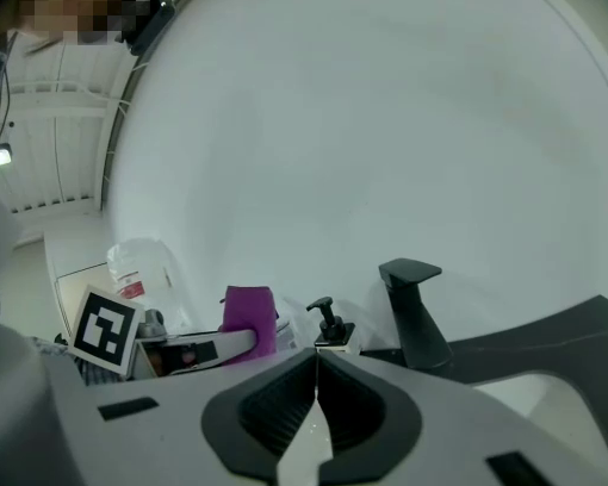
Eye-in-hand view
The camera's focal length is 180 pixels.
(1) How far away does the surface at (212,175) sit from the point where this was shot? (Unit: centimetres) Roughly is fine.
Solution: 48 cm.
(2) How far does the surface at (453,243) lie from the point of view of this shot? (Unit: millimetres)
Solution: 232 mm.
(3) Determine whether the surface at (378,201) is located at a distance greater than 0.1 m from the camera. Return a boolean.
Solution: True
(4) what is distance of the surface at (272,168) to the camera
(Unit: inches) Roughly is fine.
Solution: 15 in.
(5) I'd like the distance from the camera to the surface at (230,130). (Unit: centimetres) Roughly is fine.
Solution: 42 cm.
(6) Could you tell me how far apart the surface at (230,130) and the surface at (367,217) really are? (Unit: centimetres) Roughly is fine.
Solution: 41 cm.
